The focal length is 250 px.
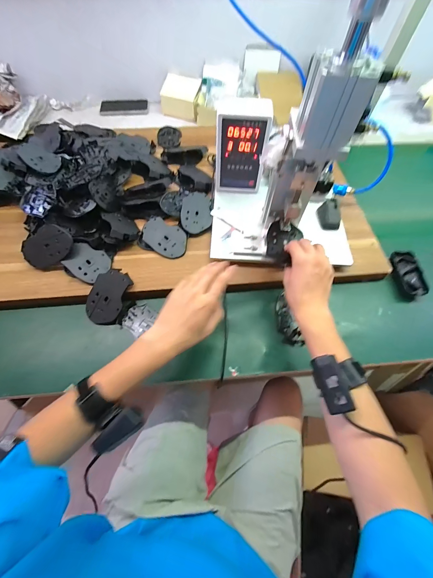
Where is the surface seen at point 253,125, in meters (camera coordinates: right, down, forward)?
(0.073, -0.325, 0.492)

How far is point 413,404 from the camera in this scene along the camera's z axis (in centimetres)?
69.3

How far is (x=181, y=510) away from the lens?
0.469 metres

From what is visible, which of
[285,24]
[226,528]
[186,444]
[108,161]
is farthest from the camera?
[285,24]

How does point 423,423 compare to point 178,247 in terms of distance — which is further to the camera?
point 423,423

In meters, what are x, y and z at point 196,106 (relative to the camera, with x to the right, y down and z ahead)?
(-0.067, -0.605, 0.825)

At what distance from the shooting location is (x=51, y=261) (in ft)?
1.719

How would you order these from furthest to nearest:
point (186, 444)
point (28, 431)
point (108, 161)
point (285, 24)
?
1. point (285, 24)
2. point (108, 161)
3. point (186, 444)
4. point (28, 431)

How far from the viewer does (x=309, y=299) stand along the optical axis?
395 millimetres

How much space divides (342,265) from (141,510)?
24.25 inches

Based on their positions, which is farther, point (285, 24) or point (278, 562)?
point (285, 24)

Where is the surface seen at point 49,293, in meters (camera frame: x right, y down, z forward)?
(-0.350, 0.010, 0.521)

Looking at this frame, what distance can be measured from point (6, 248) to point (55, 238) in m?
0.153

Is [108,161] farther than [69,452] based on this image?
Yes

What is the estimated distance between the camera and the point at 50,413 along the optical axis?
0.320 metres

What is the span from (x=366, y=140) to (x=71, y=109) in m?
1.018

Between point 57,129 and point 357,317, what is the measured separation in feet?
3.071

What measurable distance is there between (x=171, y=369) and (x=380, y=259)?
51.2cm

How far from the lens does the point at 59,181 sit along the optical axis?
1.945ft

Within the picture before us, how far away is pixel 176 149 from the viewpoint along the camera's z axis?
73.0 cm

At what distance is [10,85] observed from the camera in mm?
781

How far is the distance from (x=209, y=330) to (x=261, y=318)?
151 millimetres

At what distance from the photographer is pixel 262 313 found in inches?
20.43
